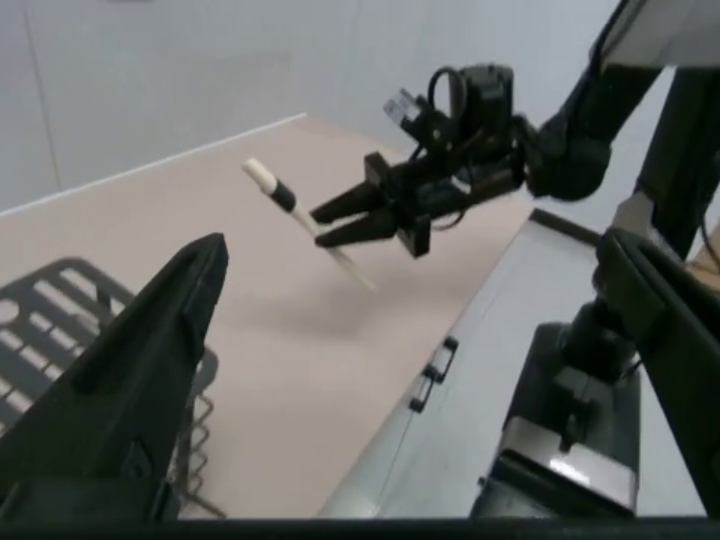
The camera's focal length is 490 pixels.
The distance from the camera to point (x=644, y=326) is 103 mm.
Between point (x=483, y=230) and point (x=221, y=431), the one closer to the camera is point (x=221, y=431).
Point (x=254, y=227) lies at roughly 791 mm from the camera.
